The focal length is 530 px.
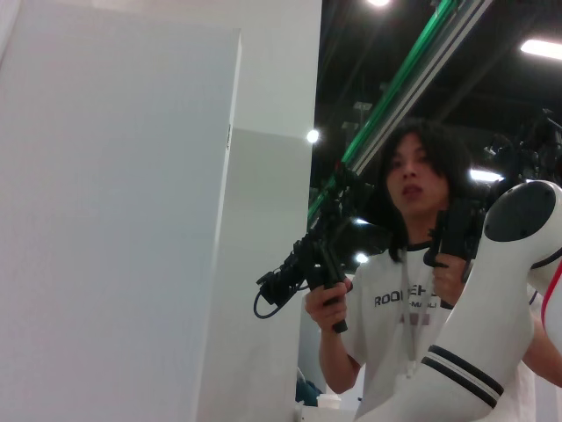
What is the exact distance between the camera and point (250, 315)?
1.88m

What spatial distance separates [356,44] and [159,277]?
4.21 metres

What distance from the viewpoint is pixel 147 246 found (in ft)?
2.71

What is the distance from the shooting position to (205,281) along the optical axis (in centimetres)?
82.9

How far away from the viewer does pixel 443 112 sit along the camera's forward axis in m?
4.97

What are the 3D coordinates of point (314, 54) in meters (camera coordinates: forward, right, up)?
(2.243, 0.164, 0.667)

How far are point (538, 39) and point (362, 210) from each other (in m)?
3.41

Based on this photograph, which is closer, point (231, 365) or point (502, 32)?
point (231, 365)

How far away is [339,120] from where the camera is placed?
18.347ft

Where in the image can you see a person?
(413, 291)

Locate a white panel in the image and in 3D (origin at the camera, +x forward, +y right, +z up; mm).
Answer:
[114,221], at (829, -248, -11)

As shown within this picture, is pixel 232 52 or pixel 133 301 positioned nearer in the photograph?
pixel 133 301

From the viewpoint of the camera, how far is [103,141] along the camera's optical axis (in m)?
0.86

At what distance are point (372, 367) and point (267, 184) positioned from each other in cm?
104.8

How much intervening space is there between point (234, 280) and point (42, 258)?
114.7 cm

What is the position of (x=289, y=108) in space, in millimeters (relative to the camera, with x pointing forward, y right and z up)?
(2145, 55, 422)

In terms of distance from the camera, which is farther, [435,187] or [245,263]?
[245,263]

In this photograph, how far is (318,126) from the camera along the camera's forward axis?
5.73 metres

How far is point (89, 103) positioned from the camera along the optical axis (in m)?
0.88
